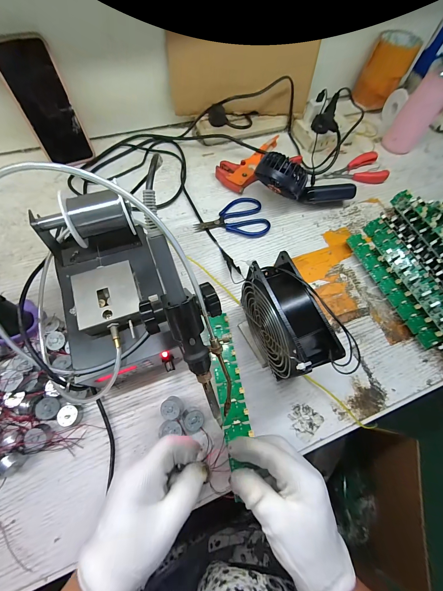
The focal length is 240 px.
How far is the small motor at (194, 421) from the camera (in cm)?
29.1
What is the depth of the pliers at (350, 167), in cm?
49.4
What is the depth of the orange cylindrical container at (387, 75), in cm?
54.2
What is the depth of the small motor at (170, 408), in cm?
29.7
